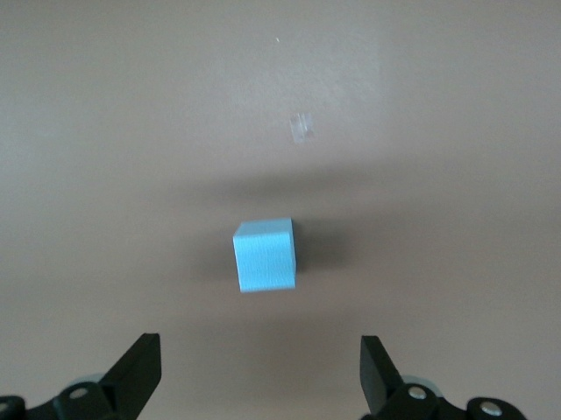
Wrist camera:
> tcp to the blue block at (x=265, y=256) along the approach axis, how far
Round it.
That'd be 19 centimetres.
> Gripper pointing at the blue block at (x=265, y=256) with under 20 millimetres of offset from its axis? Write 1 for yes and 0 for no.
1
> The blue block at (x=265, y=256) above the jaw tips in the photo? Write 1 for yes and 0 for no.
1.
